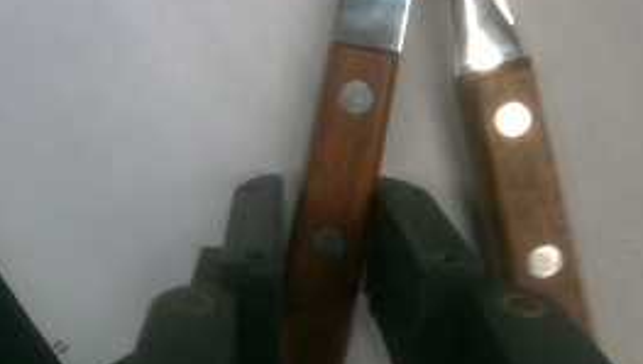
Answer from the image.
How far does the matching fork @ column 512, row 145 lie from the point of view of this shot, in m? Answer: Maybe 0.100 metres.
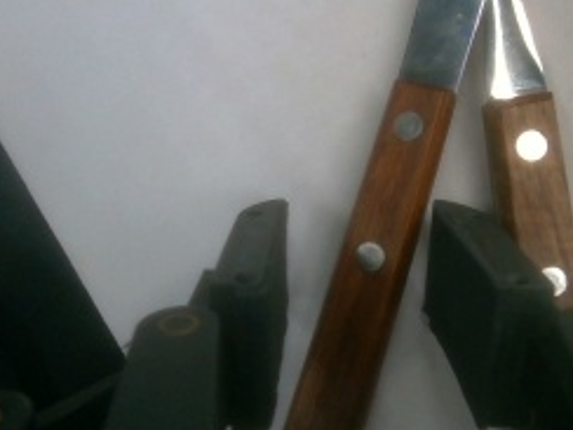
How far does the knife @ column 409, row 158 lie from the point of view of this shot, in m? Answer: Maybe 0.100 metres.
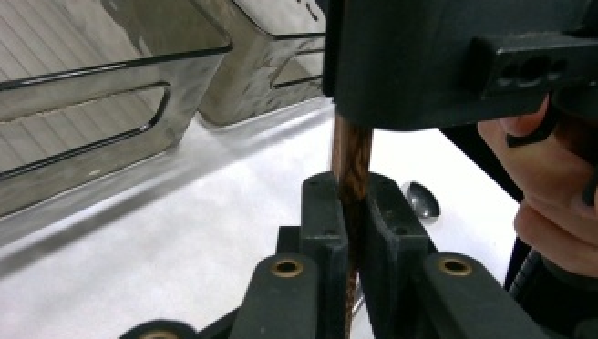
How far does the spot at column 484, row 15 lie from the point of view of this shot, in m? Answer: Maybe 0.049 metres.
